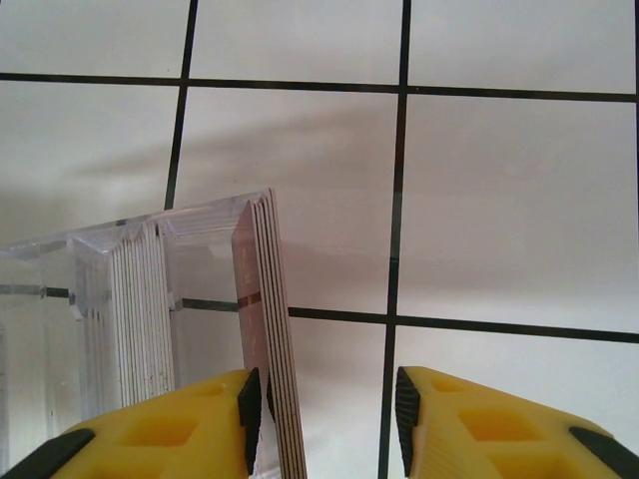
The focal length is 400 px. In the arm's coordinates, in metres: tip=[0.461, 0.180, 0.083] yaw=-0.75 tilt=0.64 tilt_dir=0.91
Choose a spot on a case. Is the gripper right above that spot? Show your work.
Case: pixel (50, 289)
Where the gripper would land: (337, 357)
Gap right in the picture ≈ -0.126 m
Gap up in the picture ≈ 0.030 m
Picture right, in the arm's axes = (cos(yaw), sin(yaw)) = (cos(-0.75), sin(-0.75)) = (0.732, -0.682)
Picture up, in the arm's axes = (-sin(yaw), cos(yaw)) = (0.682, 0.732)
Move = gap right × picture right + gap up × picture up = -0.126 × (0.732, -0.682) + 0.030 × (0.682, 0.732) = (-0.072, 0.108) m
New position = tip + move = (0.461, 0.180) + (-0.072, 0.108) = (0.389, 0.288) m
Length of the move = √((-0.072)² + 0.108²) = 0.130 m
Lined up (within 0.02 m)? 0.130 ≥ 0.02, so no
